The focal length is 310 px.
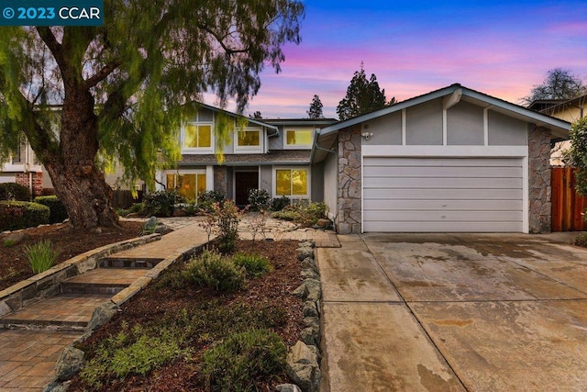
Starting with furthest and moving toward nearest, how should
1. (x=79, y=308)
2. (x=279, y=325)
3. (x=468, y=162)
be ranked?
(x=468, y=162) → (x=79, y=308) → (x=279, y=325)

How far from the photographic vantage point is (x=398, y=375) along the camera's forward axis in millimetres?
2416

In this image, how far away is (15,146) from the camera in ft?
24.2

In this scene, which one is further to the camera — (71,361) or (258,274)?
(258,274)

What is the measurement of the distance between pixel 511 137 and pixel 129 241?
32.2 ft

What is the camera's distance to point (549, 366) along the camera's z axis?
250 cm

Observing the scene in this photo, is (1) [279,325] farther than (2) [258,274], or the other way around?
(2) [258,274]

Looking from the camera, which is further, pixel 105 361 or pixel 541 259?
pixel 541 259

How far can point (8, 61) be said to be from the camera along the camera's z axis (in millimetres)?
5598

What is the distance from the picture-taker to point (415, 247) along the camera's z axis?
22.2ft

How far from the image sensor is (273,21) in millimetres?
7840

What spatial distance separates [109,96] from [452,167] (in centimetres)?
897

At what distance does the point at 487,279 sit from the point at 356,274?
1.88m

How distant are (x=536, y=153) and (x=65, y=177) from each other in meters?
11.9

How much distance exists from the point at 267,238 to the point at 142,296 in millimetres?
3835

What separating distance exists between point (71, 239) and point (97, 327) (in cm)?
465

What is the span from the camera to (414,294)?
4.08 metres

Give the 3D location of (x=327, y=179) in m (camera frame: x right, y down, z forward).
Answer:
(1.35, -0.65, 12.38)

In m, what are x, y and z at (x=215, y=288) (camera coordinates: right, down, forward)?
(-0.94, 1.11, 3.76)

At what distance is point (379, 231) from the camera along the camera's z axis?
8609 millimetres

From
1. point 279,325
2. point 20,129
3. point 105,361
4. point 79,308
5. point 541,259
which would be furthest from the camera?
point 20,129

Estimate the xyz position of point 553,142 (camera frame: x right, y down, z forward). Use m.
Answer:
(7.93, -1.62, 9.59)

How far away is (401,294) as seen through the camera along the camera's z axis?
13.4 ft
